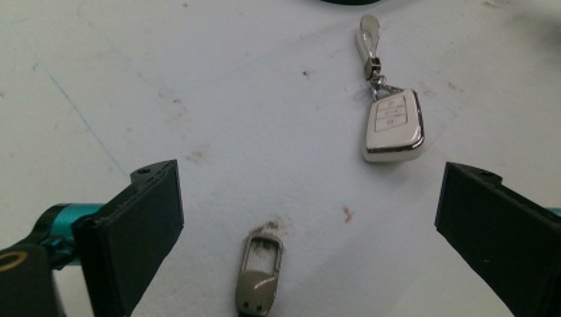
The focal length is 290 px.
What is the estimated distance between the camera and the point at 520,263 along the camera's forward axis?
0.220ft

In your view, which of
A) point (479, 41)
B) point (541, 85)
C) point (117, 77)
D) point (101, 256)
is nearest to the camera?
point (101, 256)

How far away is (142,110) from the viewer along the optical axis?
21.3 centimetres

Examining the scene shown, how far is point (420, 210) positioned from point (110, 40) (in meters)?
0.290

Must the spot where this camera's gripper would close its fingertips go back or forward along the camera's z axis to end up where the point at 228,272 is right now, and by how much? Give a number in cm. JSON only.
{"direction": "forward", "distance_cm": 4.3}

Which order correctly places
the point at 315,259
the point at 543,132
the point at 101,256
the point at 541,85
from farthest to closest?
1. the point at 541,85
2. the point at 543,132
3. the point at 315,259
4. the point at 101,256

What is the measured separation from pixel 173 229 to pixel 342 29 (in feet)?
0.960

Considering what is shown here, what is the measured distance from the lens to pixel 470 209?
0.084 m

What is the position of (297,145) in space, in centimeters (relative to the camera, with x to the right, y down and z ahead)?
(1.2, -0.9, 21.2)

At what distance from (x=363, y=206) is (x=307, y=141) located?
6.2 centimetres

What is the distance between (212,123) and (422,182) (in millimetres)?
160

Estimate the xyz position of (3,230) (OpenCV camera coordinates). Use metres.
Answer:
(-0.149, 0.039, 0.154)

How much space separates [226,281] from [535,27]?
493mm

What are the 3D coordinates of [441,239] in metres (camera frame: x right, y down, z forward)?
(0.103, 0.052, 0.184)

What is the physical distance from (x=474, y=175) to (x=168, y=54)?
249 millimetres

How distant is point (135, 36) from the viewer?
262 mm

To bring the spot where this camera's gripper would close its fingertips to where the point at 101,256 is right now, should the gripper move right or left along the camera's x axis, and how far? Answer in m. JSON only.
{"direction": "left", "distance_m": 0.047}

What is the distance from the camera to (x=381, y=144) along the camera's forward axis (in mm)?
198

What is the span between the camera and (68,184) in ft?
0.569

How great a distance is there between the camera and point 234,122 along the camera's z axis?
218mm

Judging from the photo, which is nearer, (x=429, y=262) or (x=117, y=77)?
(x=429, y=262)

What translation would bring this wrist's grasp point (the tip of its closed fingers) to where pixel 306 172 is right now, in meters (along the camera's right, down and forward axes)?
(0.008, 0.002, 0.087)

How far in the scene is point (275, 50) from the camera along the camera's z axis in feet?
0.903

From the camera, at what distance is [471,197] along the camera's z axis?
0.083 meters

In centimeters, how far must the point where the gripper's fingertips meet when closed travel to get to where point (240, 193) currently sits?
8.1

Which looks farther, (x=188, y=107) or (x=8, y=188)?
(x=188, y=107)

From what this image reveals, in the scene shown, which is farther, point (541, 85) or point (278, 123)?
point (541, 85)
